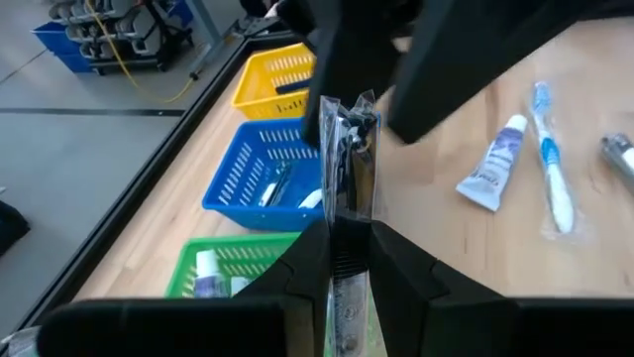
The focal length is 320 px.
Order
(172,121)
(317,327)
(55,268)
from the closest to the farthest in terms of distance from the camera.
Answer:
(317,327), (55,268), (172,121)

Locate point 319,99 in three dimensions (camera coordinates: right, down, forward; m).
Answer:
(0.000, -0.031, 0.123)

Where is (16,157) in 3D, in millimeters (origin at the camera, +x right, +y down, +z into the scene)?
(-2257, -182, 2363)

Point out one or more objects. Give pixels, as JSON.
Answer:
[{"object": "clear wrapper", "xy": [347, 149]}]

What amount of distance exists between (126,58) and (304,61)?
289.9cm

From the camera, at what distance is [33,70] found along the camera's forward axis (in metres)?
3.472

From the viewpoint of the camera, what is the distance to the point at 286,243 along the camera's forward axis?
24.4 centimetres

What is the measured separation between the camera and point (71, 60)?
297.8 cm

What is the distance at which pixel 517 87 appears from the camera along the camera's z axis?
1.150 feet

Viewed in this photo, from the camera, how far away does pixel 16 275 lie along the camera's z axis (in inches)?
62.99

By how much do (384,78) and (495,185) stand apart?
179mm

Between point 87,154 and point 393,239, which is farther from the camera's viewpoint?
point 87,154

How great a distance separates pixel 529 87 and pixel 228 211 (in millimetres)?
340

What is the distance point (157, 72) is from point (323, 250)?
120.71 inches

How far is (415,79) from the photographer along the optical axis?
3.20 inches

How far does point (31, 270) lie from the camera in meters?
1.596

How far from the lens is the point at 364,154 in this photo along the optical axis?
0.316 ft

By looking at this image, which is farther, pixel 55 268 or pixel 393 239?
pixel 55 268
